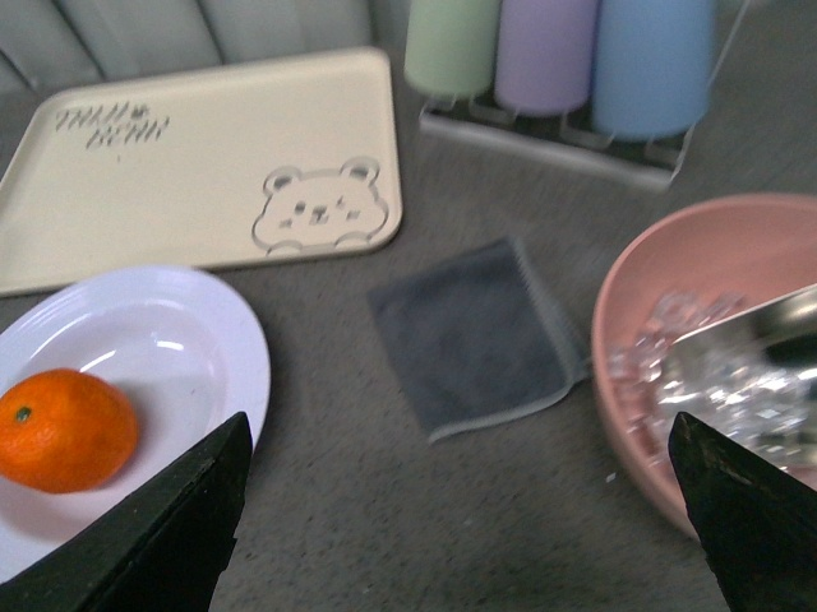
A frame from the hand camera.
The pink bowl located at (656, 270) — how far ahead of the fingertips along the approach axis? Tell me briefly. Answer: I'd say 19.1 centimetres.
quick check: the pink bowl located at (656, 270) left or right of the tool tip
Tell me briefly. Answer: Right, that's it.
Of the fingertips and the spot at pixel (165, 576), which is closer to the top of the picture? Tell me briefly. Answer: The fingertips are closer to the top edge than the spot at pixel (165, 576).
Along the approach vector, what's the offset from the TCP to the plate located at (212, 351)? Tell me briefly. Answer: 21.6 centimetres in the pointing direction.
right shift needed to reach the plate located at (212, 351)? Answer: No
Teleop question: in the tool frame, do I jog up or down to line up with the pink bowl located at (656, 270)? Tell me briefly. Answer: It's down.
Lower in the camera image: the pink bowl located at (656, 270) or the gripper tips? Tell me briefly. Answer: In the camera image, the gripper tips appear lower than the pink bowl located at (656, 270).
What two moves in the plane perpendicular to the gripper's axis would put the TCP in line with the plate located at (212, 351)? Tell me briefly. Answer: Shift 14.6 centimetres to the left and 13.1 centimetres down.
